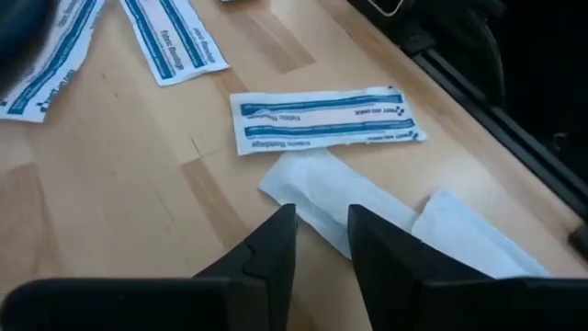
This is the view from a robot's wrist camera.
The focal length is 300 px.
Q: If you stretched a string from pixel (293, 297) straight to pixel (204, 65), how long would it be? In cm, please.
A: The distance is about 11.1 cm.
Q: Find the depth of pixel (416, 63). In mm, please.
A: I'd estimate 172 mm.
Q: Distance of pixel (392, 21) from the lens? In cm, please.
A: It's 17.7 cm away.
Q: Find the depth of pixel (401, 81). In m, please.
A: Estimated at 0.162 m.
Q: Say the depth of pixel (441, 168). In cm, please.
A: About 13.7 cm from the camera.
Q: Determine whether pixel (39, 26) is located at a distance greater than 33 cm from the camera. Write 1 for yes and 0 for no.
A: 0
